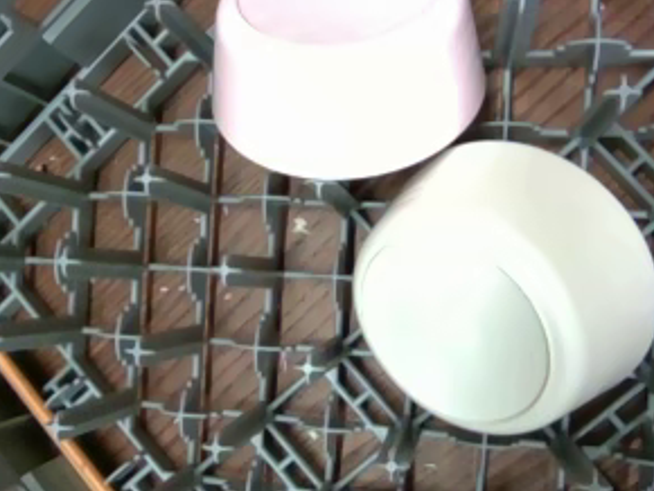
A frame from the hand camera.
**With the gripper opened to 30 centimeters, will the white bowl @ [506, 275] fit between the fingers?**
Yes

**How far apart are the white bowl @ [506, 275] and the pink bowl @ [350, 59] in real space, point to point (cm)? Roughly is fine. Number only.**
10

